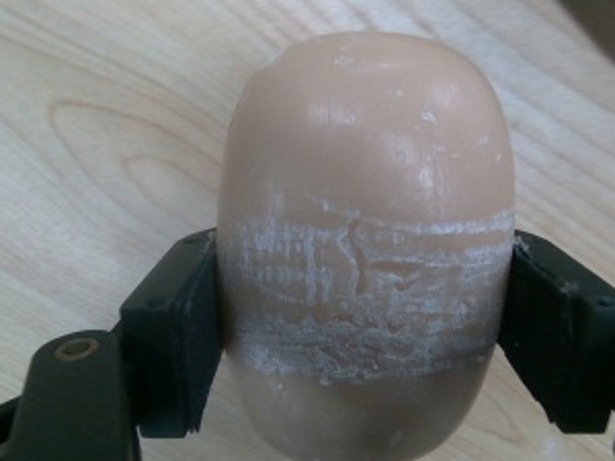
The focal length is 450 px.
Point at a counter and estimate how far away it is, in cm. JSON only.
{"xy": [33, 123], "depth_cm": 11.3}
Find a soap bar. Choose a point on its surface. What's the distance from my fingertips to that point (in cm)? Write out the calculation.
Where the fingertips would meet: pixel (368, 271), depth: about 11.2 cm
Soap bar: pixel (367, 246), depth: about 7.3 cm
Forward = object depth - fingertip depth = 7.3 - 11.2 = -3.9 cm
Right of the fingertips: about -0.3 cm
Down from the fingertips: about -0.6 cm
Total distance = sqrt(forward^2 + right^2 + down^2) = sqrt((-3.9)^2 + (-0.3)^2 + (-0.6)^2) = 4.0 cm
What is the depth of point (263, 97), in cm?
7.5
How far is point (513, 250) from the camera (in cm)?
8.8
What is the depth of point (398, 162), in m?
0.07
